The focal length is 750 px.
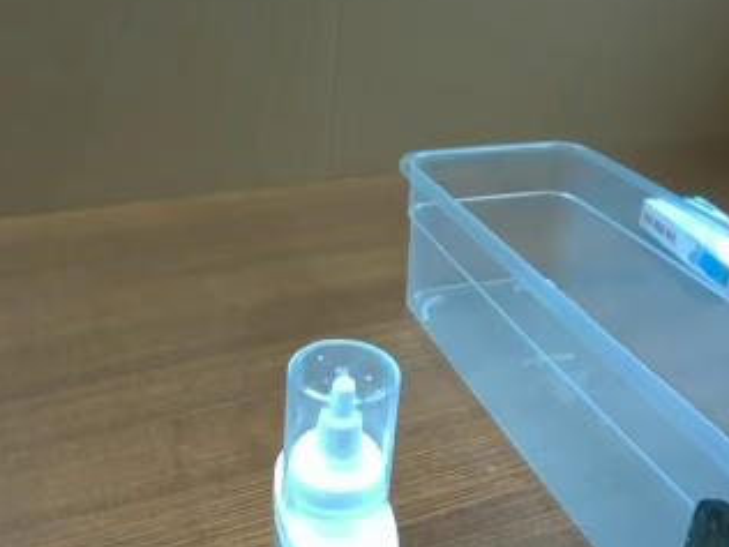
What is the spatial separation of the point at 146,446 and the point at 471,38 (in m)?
0.456

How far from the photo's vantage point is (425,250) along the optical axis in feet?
1.410

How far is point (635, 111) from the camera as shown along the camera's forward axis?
30.28 inches

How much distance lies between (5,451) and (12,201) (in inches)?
10.75

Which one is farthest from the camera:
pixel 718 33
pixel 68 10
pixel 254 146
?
pixel 718 33

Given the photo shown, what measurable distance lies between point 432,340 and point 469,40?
316 millimetres

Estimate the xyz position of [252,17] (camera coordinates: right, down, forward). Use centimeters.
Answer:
(-8.6, -19.6, 57.0)

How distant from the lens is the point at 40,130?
54.8cm

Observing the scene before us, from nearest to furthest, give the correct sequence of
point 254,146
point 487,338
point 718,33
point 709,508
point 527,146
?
1. point 709,508
2. point 487,338
3. point 527,146
4. point 254,146
5. point 718,33

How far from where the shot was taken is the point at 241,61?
0.584 metres

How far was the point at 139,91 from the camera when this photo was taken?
563mm

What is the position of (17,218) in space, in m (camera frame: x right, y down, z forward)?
(-0.272, -0.043, 0.572)

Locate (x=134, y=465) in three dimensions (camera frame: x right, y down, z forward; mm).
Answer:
(-109, 91, 351)

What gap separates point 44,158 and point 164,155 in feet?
0.299

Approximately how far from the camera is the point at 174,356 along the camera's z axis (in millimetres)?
428

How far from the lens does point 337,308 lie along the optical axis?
0.483m

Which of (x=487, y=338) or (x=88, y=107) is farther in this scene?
(x=88, y=107)

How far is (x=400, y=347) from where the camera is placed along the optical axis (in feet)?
1.471

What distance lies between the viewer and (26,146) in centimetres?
54.9

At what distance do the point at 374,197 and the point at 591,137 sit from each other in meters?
0.263

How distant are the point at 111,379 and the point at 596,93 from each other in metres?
0.546

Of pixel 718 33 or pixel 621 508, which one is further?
pixel 718 33

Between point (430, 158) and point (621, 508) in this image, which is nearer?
point (621, 508)
